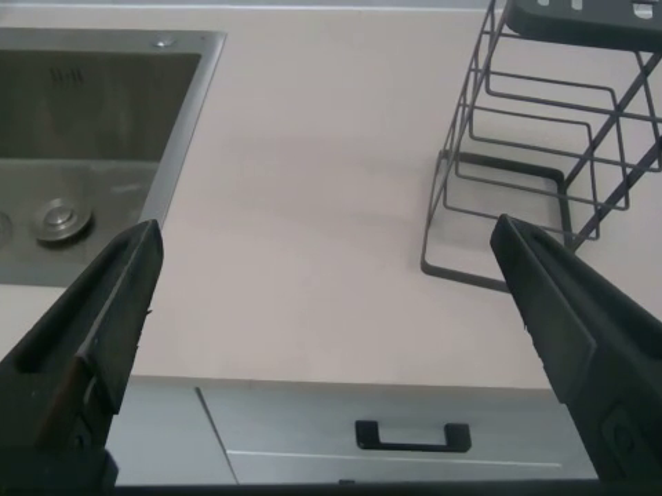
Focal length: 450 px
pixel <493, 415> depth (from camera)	13 inches
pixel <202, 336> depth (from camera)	11 inches
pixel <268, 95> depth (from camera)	19 inches
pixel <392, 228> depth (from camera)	15 inches
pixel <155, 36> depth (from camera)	22 inches
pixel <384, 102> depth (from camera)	19 inches
